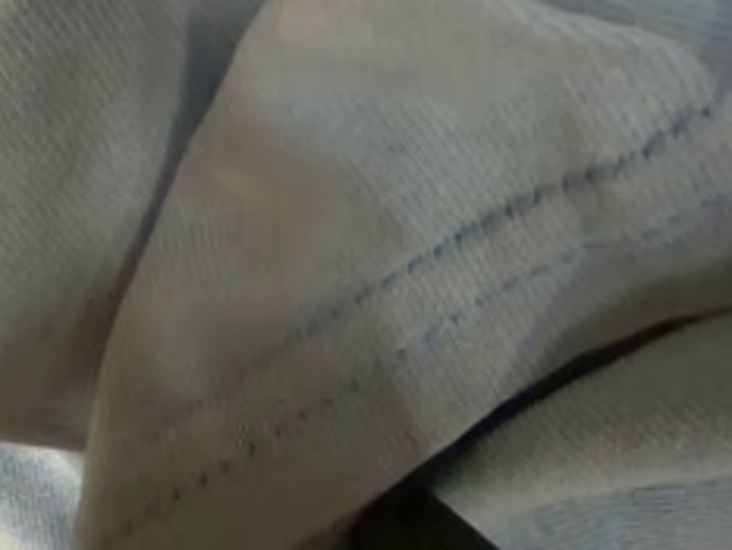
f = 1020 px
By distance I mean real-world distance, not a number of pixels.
Straight-line distance, the point at 702,171 to the point at 699,473: 31mm.
From the look of it, the point at 149,177 is 99mm from the camera.
The distance between the lens and the point at 699,473 is 111mm.
The camera is separated from the point at 497,275 by 97mm.
